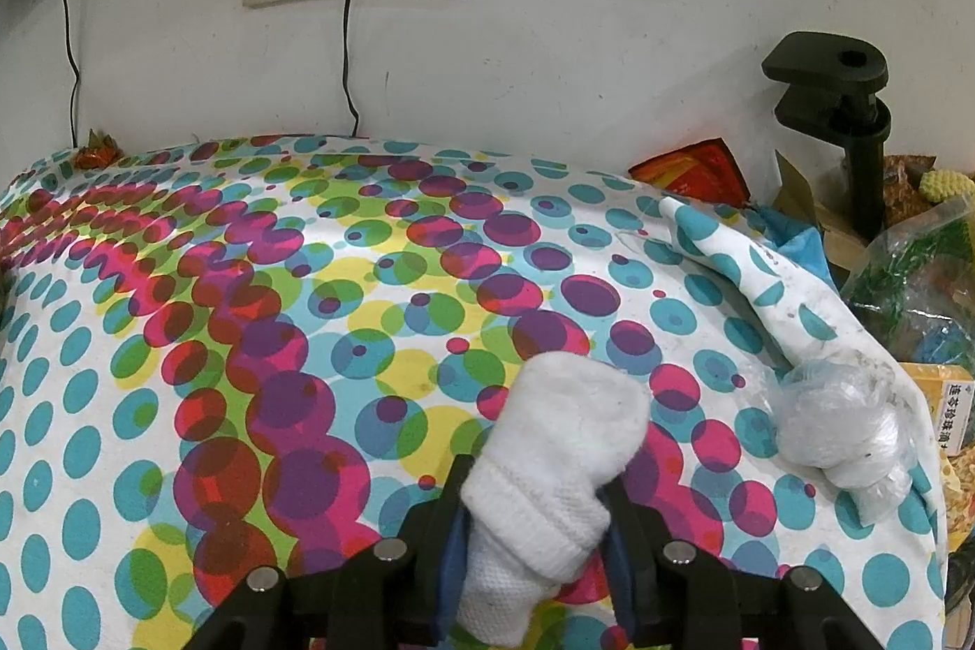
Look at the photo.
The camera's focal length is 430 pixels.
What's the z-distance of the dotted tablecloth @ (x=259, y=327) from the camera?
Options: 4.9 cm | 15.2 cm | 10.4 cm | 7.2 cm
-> 15.2 cm
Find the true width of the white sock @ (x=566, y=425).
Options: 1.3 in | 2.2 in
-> 1.3 in
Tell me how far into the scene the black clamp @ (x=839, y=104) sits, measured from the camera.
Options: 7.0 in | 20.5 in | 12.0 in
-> 7.0 in
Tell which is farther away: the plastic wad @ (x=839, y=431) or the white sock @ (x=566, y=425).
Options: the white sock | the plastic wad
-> the plastic wad
